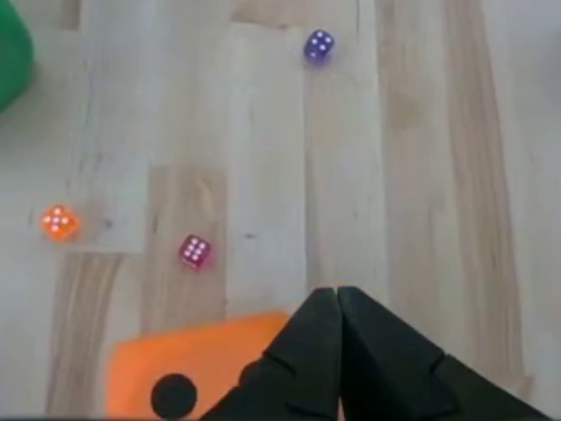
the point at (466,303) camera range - 0.299 m.
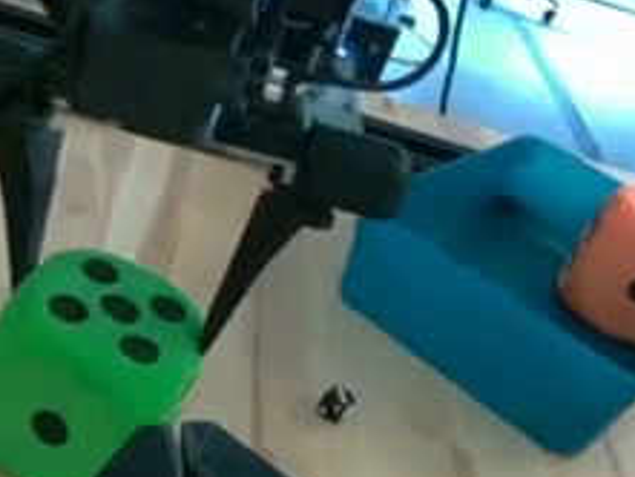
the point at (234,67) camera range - 0.293 m.
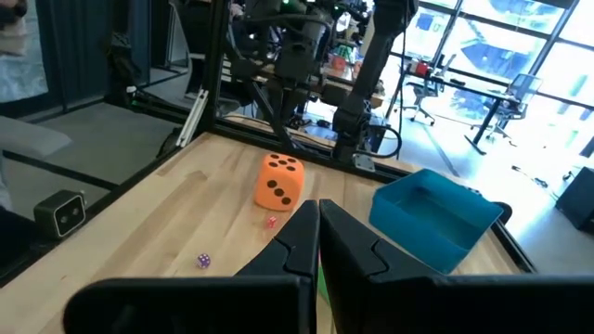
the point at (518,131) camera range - 4.324 m.
